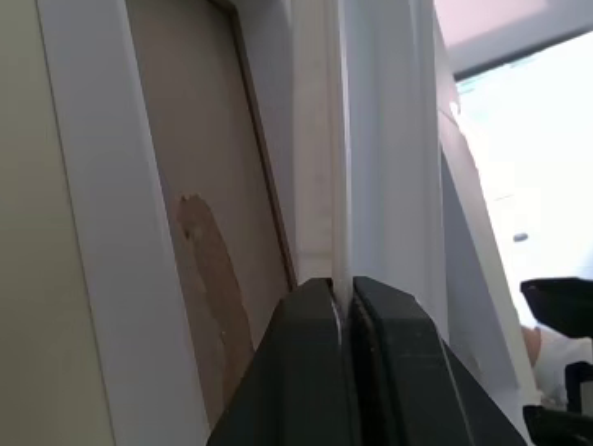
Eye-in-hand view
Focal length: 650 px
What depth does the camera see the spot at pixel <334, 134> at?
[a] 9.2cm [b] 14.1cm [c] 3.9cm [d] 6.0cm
[a]
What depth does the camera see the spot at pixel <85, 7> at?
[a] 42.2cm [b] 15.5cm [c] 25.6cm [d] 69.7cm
[b]
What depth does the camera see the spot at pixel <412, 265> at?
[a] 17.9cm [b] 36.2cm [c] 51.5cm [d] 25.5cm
[a]
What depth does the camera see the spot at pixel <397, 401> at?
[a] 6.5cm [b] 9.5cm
[a]
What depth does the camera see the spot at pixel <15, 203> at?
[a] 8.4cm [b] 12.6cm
[b]
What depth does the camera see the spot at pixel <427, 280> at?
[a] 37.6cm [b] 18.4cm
[b]
